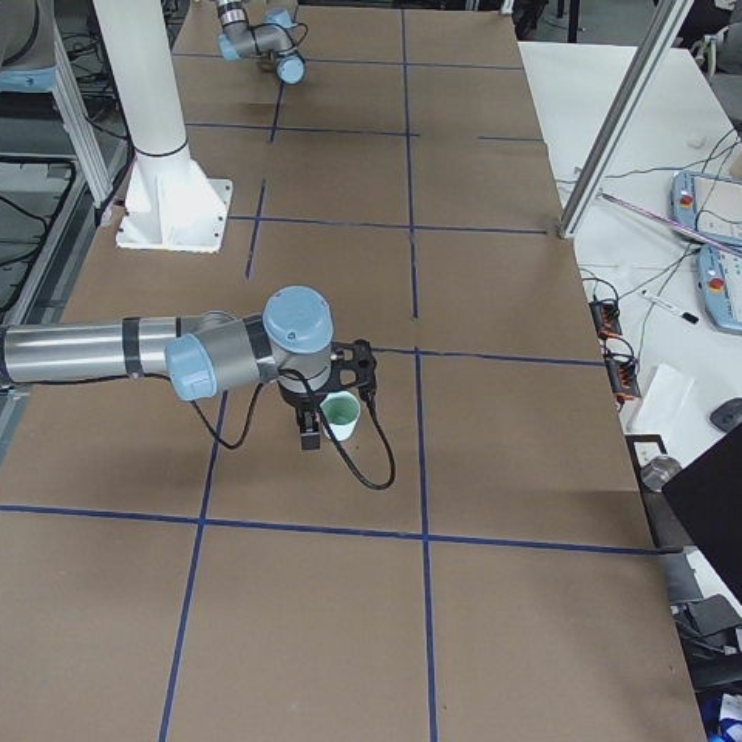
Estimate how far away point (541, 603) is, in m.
0.95
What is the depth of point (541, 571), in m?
0.98
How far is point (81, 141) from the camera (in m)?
1.29
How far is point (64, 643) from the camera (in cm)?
91.1
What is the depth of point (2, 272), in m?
2.35
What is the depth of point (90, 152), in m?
1.32
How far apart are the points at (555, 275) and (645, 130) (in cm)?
92.5
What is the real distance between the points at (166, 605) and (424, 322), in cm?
78.2
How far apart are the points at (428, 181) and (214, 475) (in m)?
1.01
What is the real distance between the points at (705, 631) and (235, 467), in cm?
88.2
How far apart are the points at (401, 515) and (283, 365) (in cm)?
50.3
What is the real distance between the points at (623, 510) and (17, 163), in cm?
297.0
